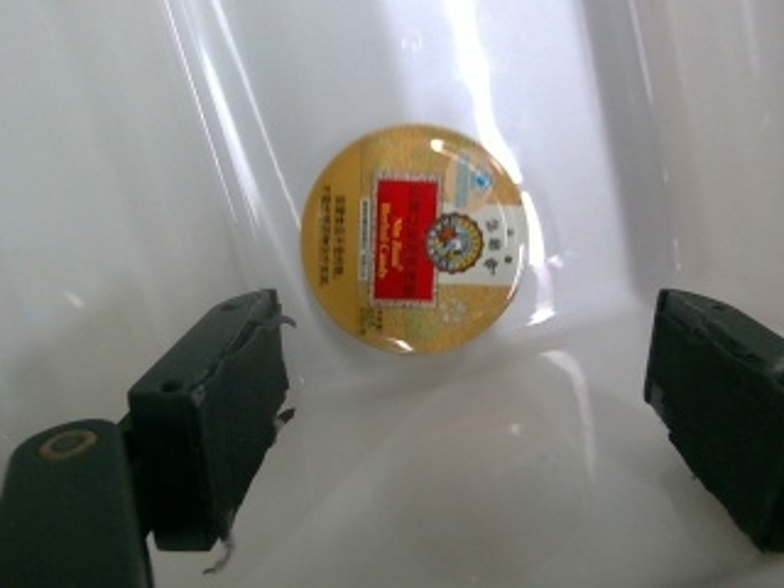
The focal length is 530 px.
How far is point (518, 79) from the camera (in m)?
0.179
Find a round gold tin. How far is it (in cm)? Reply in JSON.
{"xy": [417, 241], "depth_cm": 15.6}
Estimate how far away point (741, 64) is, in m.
0.182
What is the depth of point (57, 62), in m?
0.171
